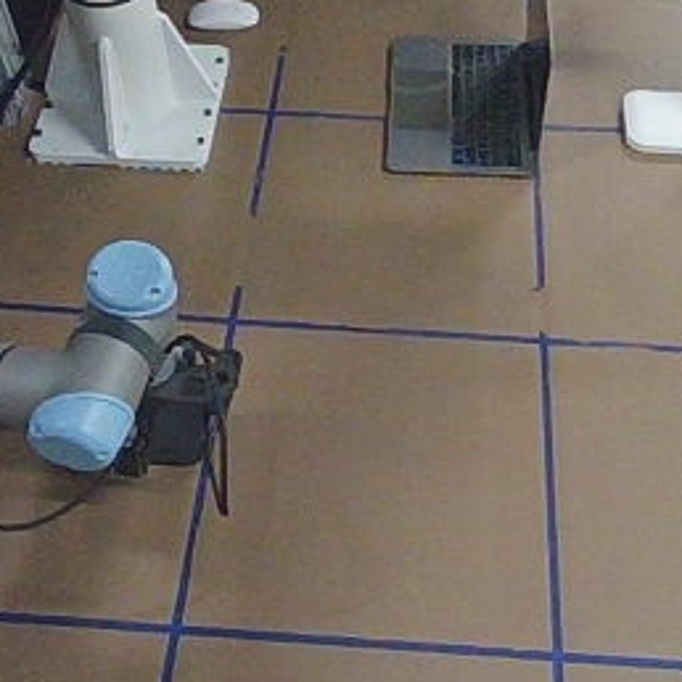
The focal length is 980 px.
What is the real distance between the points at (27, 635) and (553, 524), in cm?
57.8
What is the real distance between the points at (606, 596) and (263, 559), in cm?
37.3
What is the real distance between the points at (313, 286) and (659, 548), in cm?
53.8
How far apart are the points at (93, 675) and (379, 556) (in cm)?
32.0
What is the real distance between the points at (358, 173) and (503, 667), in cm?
72.5
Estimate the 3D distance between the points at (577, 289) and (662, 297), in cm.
10.9
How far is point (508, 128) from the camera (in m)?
1.454
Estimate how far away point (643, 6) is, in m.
1.635
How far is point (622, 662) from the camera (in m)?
1.004
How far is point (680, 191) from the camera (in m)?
1.394
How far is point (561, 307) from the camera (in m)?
1.264
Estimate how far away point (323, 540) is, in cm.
108.0
